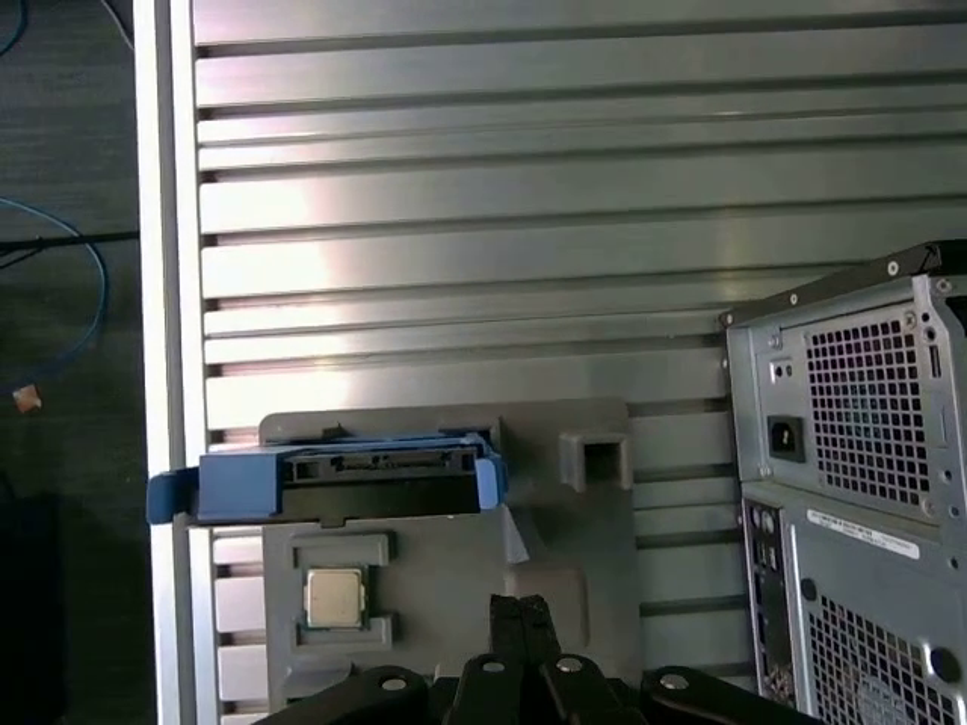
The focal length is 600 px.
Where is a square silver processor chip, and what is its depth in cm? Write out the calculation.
Location: (334, 589)
Endpoints: (305, 598), (364, 598)
Apparent span = 364 - 305 = 59 px
True span ≈ 3.2 cm
Distance = focal length · true span / apparent span = 600 · 3.2 / 59 = 32.5 cm
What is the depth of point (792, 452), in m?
0.314
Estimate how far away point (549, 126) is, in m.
0.367
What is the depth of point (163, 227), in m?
0.359
